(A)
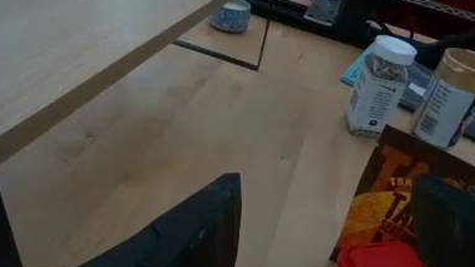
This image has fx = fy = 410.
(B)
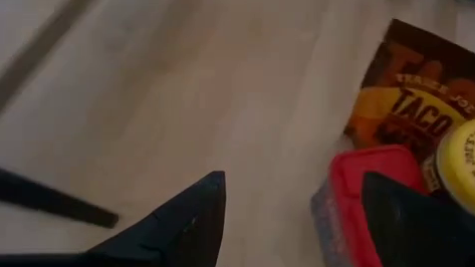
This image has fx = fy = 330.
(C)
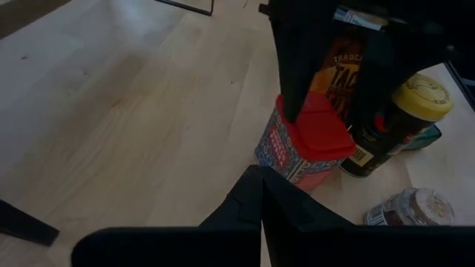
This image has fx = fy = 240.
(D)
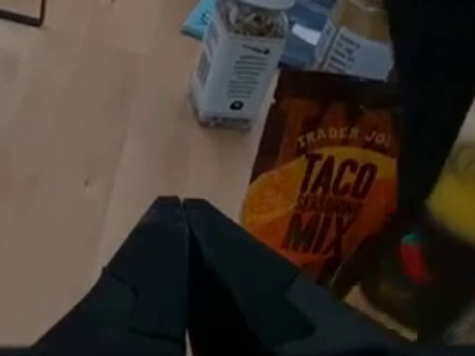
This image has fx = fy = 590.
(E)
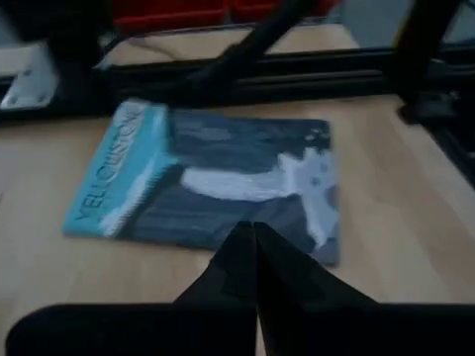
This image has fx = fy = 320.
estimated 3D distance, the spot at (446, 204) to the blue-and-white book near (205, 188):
200 mm.
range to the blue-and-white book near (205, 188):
271 mm.
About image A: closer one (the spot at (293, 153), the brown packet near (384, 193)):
The brown packet near (384, 193).
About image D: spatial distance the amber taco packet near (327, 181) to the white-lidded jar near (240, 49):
139 mm.
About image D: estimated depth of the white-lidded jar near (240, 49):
368 mm.
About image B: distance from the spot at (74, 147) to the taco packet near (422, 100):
262 mm.
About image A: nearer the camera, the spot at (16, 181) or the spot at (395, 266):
The spot at (395, 266).
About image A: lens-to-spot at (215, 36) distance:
593 mm.
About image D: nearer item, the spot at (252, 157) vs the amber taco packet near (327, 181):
The amber taco packet near (327, 181).
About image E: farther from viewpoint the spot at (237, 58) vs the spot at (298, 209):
The spot at (237, 58).
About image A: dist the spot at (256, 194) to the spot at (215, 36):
314 mm.
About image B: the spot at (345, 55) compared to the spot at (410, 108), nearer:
The spot at (410, 108).
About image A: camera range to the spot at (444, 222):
83 mm.
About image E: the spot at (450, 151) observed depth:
307 mm.
